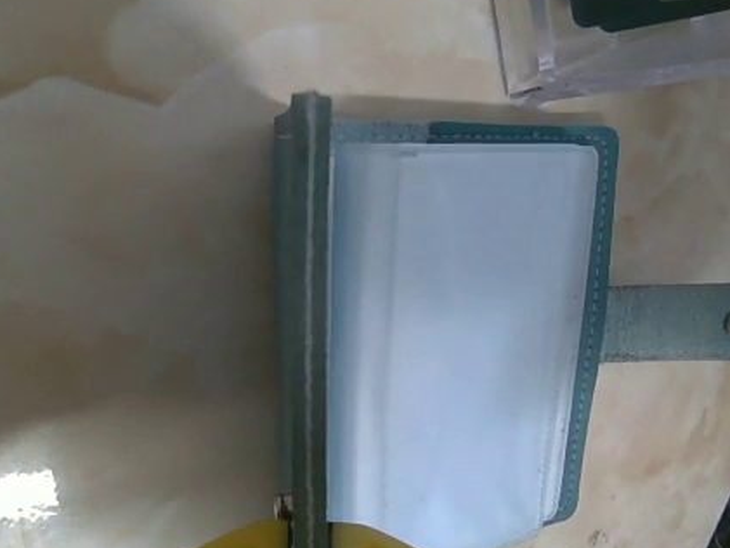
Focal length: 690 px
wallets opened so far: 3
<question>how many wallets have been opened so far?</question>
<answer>3 wallets have been opened so far.</answer>
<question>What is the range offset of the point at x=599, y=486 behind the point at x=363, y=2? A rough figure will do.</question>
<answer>8cm.</answer>
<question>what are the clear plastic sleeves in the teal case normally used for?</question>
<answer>holding cards or photos</answer>
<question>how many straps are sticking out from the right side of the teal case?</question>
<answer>just one</answer>
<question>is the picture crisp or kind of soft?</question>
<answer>kind of soft and a bit blurry</answer>
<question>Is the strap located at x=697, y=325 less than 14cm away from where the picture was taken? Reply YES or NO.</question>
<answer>NO.</answer>
